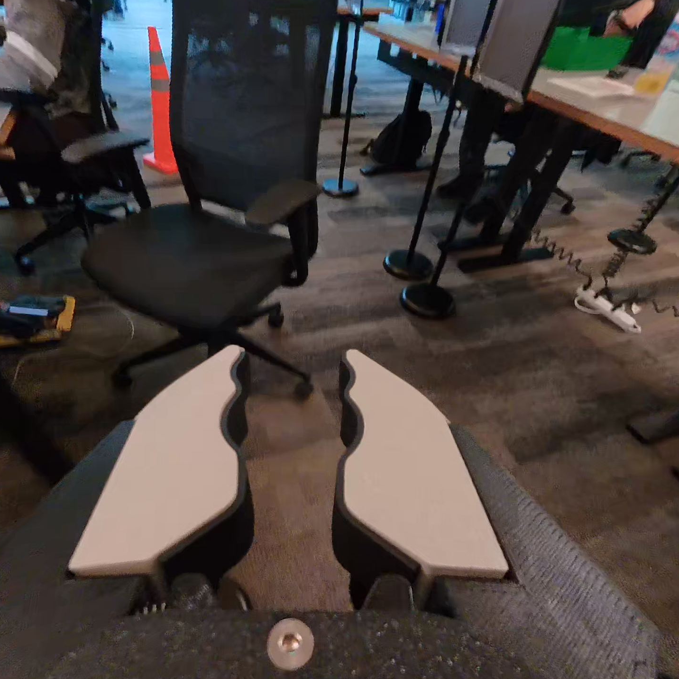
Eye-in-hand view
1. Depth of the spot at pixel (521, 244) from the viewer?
Around 82.0 inches
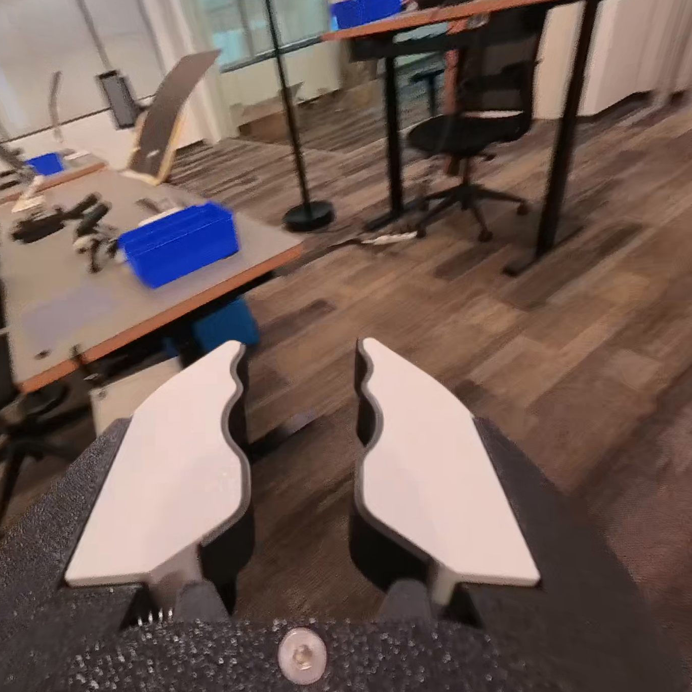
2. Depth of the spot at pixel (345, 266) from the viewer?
Around 98.4 inches
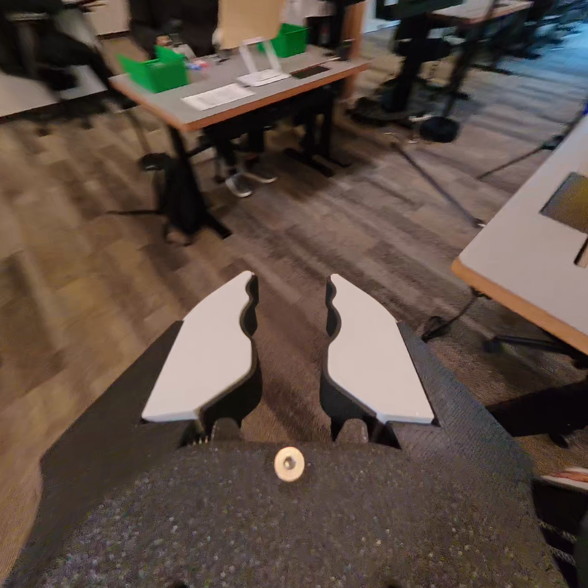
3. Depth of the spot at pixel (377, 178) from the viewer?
Around 78.9 inches
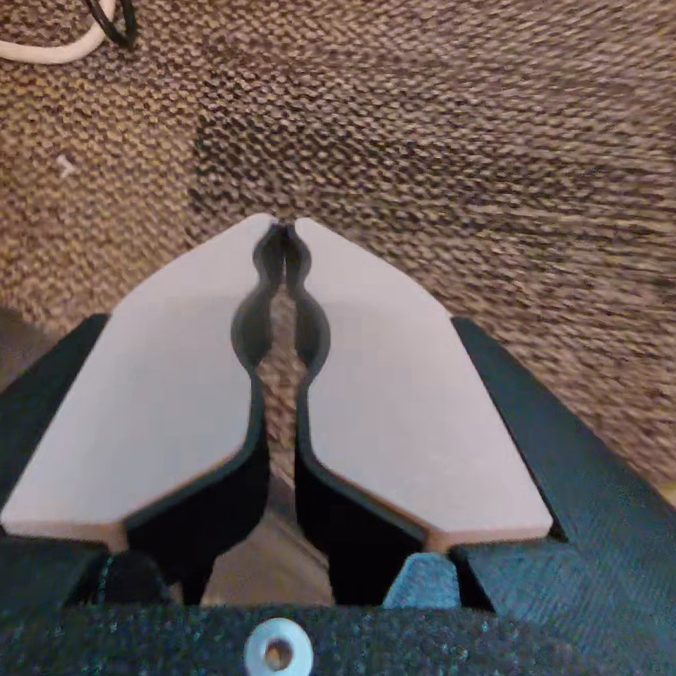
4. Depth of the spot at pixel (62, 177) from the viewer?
Around 12.6 inches
